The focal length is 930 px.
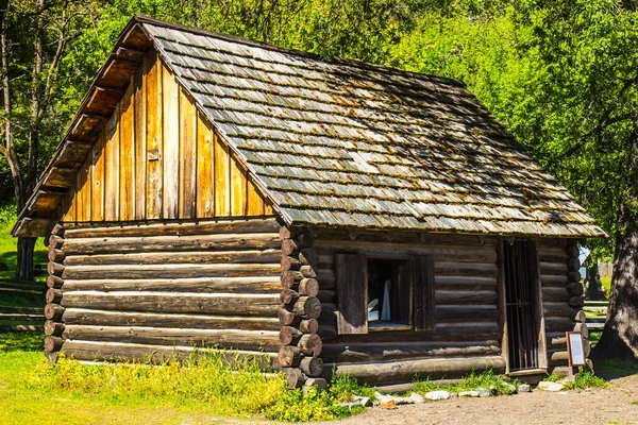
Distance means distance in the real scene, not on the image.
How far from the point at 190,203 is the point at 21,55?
20.6 m

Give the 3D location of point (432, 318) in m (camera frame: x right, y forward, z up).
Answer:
(1.84, 15.09, -1.72)

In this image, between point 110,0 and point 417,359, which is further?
point 110,0

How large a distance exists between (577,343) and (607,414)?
3943 millimetres

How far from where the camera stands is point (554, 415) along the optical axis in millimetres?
13273

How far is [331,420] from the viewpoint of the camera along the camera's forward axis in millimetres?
12375

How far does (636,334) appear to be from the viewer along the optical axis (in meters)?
20.9

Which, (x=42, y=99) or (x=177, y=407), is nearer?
(x=177, y=407)

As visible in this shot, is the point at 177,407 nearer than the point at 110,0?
Yes

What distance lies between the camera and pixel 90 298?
54.4ft

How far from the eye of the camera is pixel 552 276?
1778 cm

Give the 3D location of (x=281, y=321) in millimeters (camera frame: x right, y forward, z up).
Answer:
(-530, 13055, -1530)

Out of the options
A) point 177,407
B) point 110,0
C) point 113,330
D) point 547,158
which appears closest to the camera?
point 177,407

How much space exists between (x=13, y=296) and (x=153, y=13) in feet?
33.5

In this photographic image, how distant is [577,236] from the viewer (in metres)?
17.3

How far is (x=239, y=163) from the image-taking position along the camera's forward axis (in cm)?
1384

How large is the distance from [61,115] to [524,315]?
2214 cm

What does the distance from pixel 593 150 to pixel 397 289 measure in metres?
8.02

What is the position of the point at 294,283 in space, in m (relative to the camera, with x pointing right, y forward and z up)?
(-0.35, 12.95, -0.99)

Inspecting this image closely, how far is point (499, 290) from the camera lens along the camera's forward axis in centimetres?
1666

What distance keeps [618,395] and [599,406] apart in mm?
1541

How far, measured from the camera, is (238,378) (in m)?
13.3

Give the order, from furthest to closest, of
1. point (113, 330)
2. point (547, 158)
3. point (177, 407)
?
point (547, 158) > point (113, 330) > point (177, 407)
